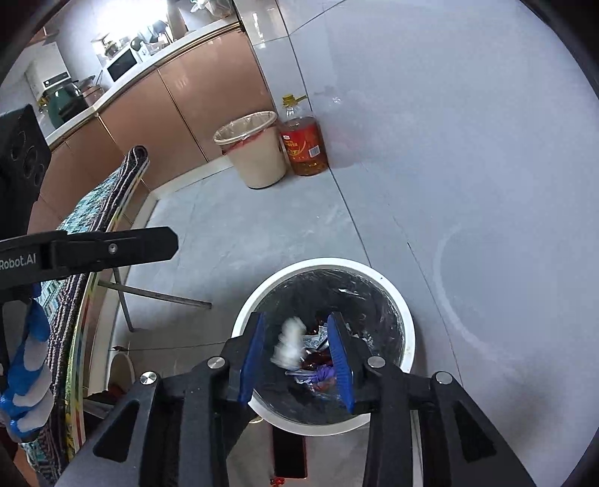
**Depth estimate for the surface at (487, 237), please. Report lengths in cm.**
about 11 centimetres

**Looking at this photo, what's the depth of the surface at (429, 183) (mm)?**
about 173 millimetres

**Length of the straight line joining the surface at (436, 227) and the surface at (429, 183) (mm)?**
about 42 millimetres

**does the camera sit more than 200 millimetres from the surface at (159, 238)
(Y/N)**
N

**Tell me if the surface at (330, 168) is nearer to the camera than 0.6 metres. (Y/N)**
N

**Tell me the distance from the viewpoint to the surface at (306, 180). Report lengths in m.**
about 0.93 metres

